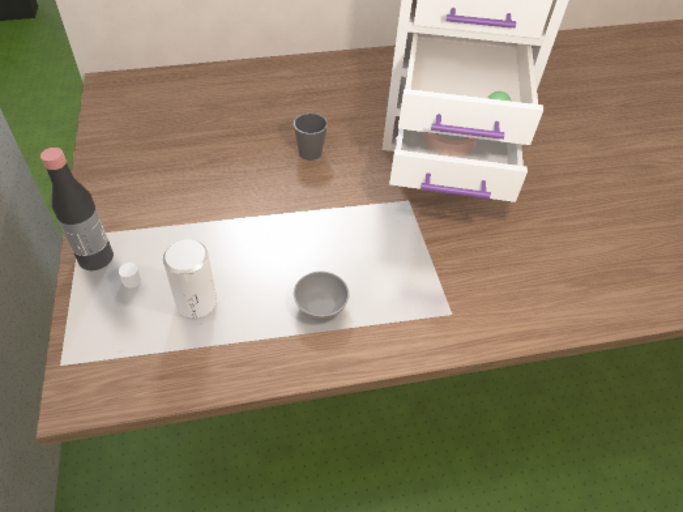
Give me the depth of the bottle @ (77, 213). No need to be exact. Spell it out.
Eighty-five centimetres
How far back from the lens is the spot at pixel (529, 34)? No need to be exact. Spell it out.
Ninety-five centimetres
nearer the camera? the cylinder @ (129, 274) or the cup @ (310, 141)
The cylinder
Estimate the true distance between the bottle @ (77, 213) and the cylinder @ (129, 274). No need to be exact. Spell it out.
Thirteen centimetres
